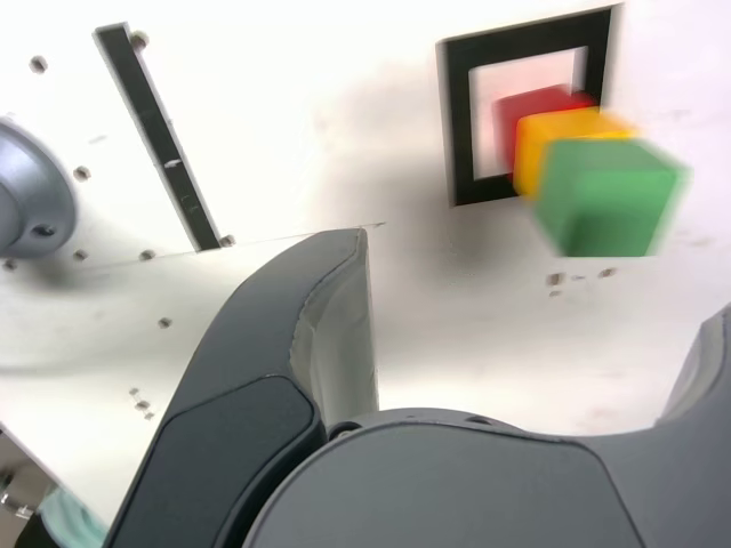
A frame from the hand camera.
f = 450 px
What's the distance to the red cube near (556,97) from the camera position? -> about 9.9in
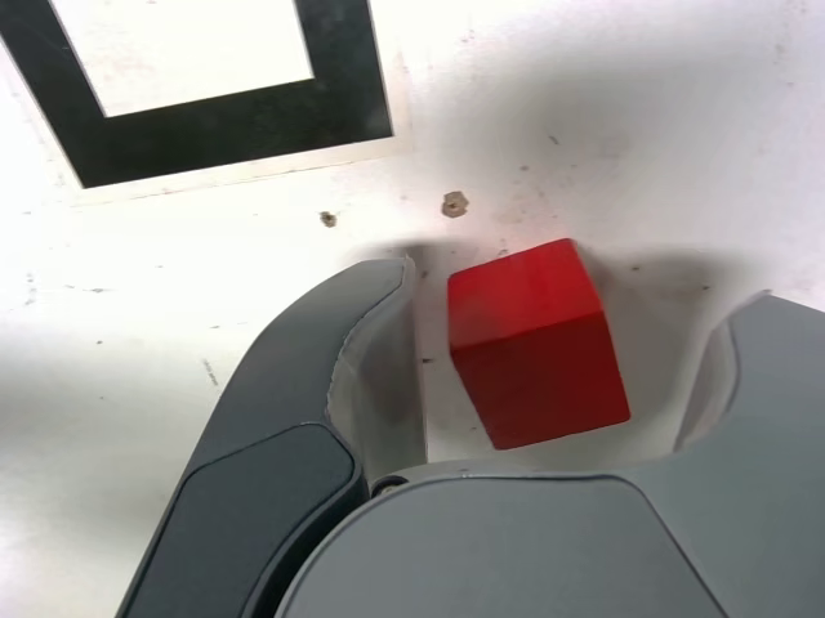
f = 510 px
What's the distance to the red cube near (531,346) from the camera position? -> about 4.8in
